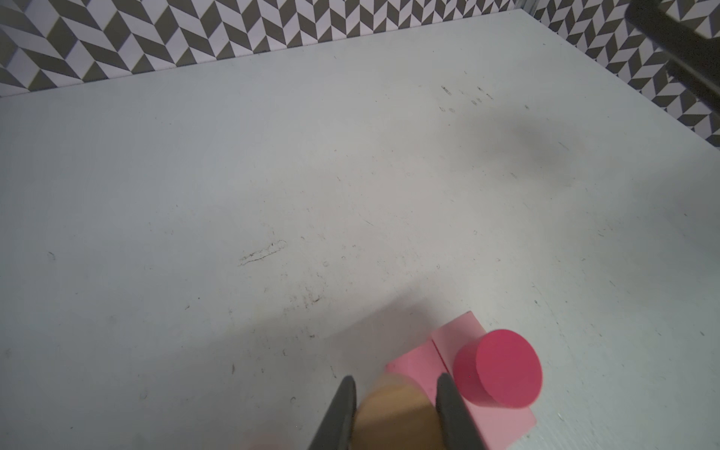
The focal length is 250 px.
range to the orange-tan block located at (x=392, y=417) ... 7.8 cm.
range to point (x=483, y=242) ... 24.5 cm.
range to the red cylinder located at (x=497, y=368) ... 10.7 cm.
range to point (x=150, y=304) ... 18.7 cm.
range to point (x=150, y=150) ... 25.6 cm.
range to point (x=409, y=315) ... 20.4 cm.
